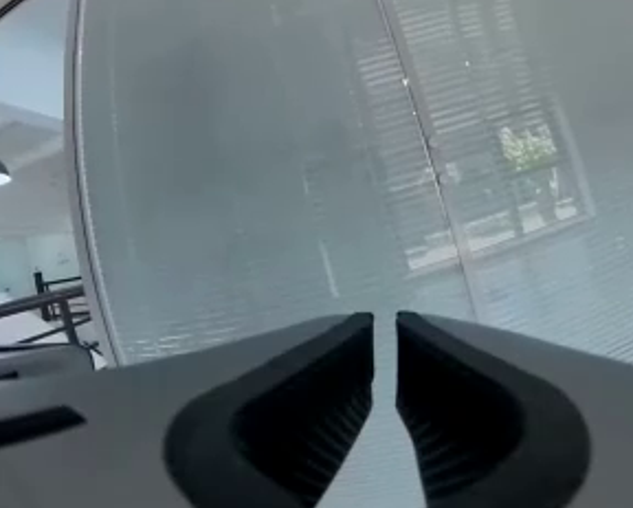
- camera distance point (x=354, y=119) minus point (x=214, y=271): -177 mm.
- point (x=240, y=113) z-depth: 1032 mm.
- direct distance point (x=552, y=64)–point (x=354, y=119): 695 mm.
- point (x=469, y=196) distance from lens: 915 mm.
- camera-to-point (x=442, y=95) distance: 881 mm.
